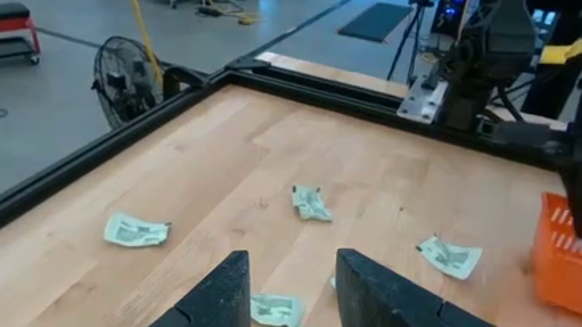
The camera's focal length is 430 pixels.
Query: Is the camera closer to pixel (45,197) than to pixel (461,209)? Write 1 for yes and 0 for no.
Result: 1
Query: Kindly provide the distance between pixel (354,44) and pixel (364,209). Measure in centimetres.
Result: 339.7 cm
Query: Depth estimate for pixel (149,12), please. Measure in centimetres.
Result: 396.0 cm
